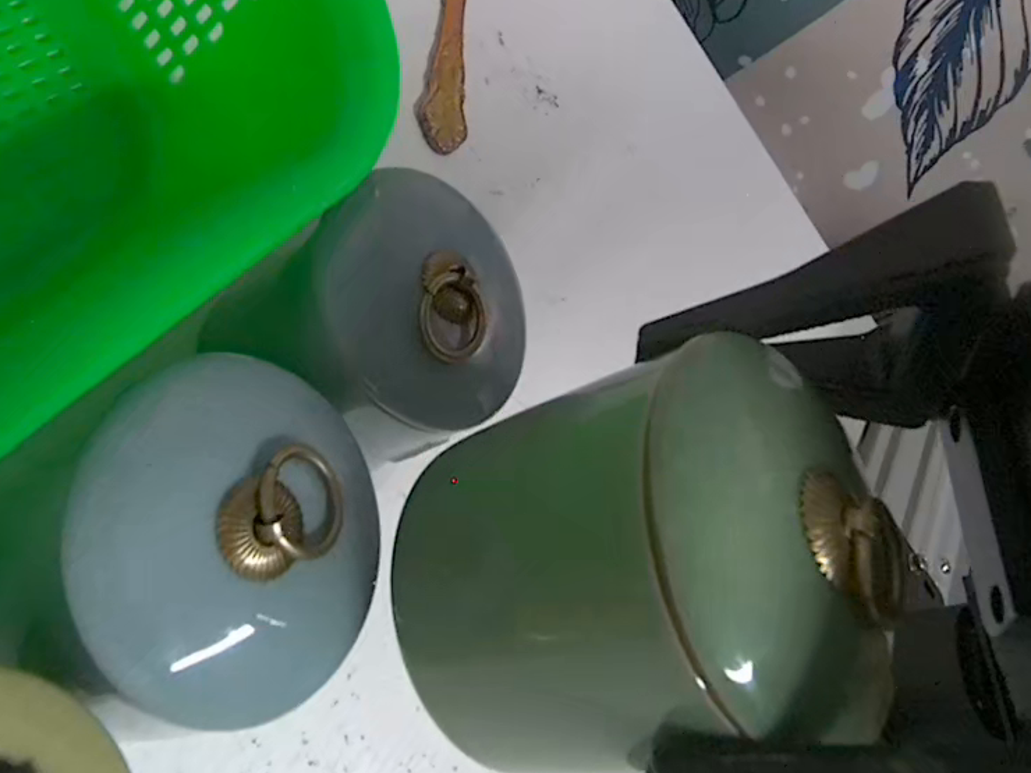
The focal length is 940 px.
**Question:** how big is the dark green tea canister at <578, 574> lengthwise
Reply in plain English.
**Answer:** Somewhere around 4 inches.

